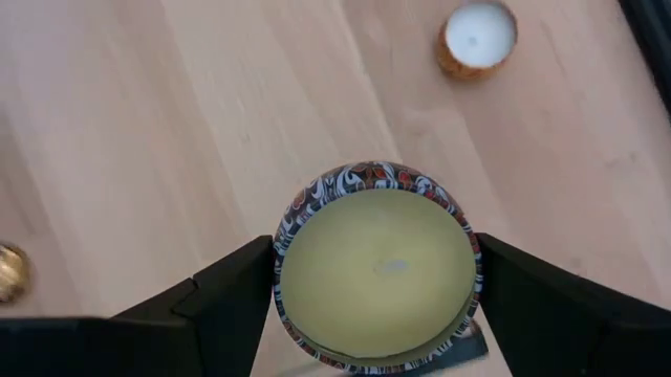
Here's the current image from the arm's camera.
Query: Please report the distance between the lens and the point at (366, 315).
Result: about 9.4 cm
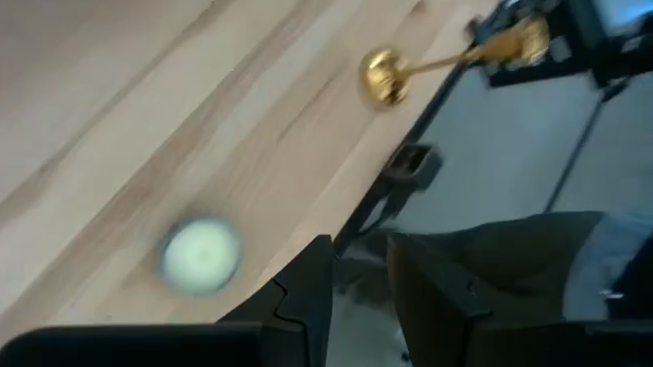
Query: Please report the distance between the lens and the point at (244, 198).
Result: about 31.8 cm
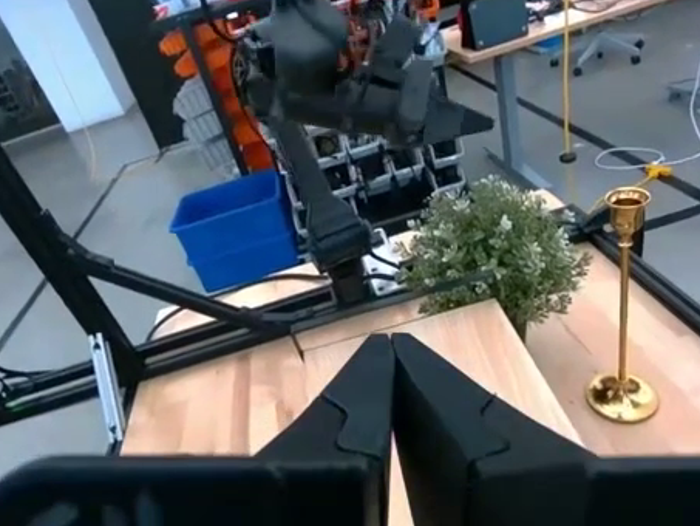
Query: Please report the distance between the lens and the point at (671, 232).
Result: about 204.2 cm
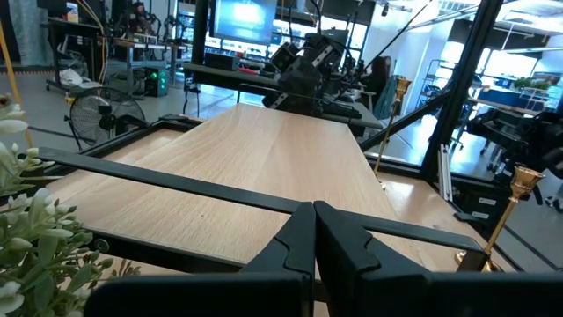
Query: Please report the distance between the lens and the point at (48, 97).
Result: about 368.8 cm
